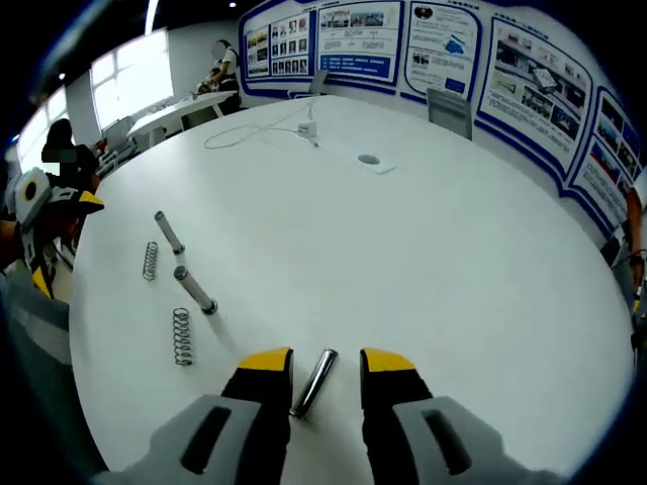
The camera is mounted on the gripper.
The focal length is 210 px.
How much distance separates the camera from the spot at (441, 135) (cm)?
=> Around 56.6 centimetres.
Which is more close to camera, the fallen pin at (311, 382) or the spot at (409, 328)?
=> Pretty sure it's the fallen pin at (311, 382).
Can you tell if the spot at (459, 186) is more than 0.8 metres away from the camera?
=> No
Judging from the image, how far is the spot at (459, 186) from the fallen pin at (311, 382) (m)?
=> roughly 0.395 metres
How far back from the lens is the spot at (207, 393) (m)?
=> Estimated at 0.119 metres.
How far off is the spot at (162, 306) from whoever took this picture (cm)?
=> It's 16.2 centimetres away.
